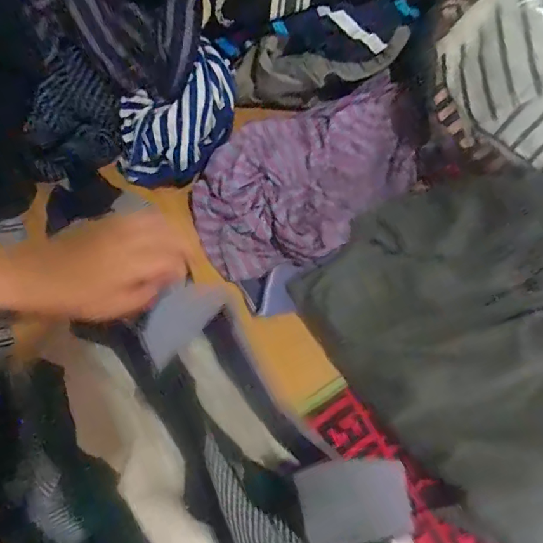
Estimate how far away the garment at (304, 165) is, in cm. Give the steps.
Opposite edges: (193, 224), (414, 142)
Actual span ≈ 26.2 cm
Span in the image = √((414 - 193)² + (224 - 142)²) = 236 px
Focal length ≈ 480 px
Distance from the camera = focal length × actual span / span in the image = 480 × 26.2 / 236 = 53.3 cm
